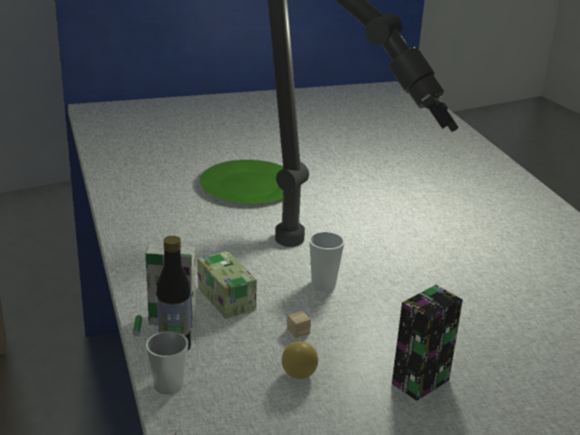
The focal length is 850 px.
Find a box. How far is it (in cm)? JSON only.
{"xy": [426, 341], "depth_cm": 142.7}
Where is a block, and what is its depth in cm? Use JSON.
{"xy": [298, 324], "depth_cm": 162.2}
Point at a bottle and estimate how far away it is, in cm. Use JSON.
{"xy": [174, 292], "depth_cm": 150.6}
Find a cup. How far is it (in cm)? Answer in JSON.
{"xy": [168, 366], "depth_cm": 143.7}
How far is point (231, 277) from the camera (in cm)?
167.9
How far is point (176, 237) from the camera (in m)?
1.494
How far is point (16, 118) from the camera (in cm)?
390.1
